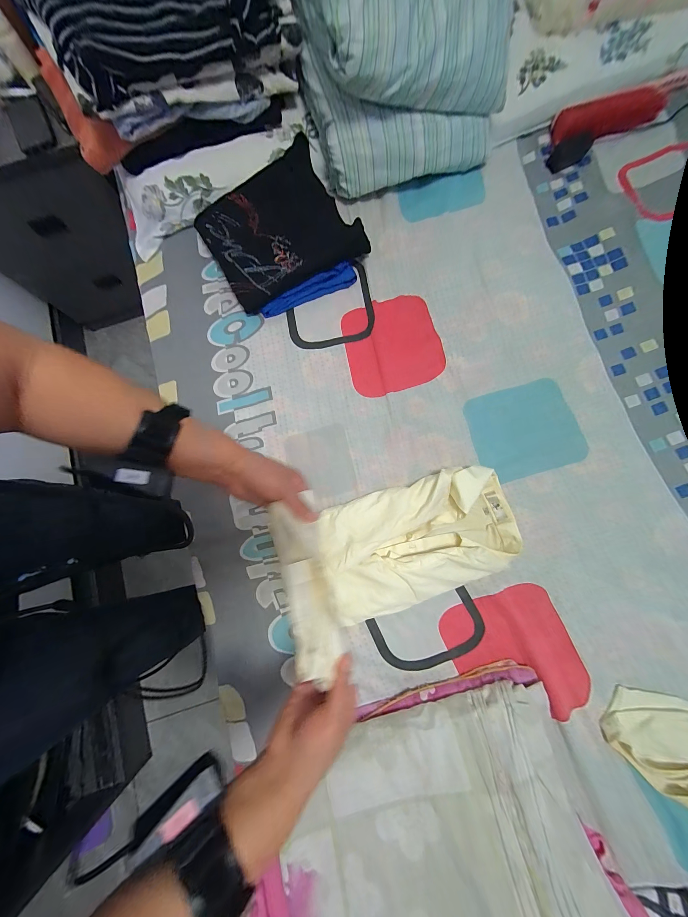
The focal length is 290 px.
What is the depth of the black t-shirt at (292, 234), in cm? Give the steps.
Edges: (235, 297), (359, 218)
Physical span ≈ 29.7 cm
Apparent span = √((359 - 235)² + (297 - 218)²) = 147 px
Distance = focal length × physical span / apparent span = 290 × 29.7 / 147 = 58.6 cm
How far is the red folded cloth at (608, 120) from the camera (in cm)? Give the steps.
Edges: (550, 132), (667, 99)
Physical span ≈ 26.7 cm
Apparent span = √((667 - 550)² + (132 - 99)²) = 122 px
Distance = focal length × physical span / apparent span = 290 × 26.7 / 122 = 63.5 cm
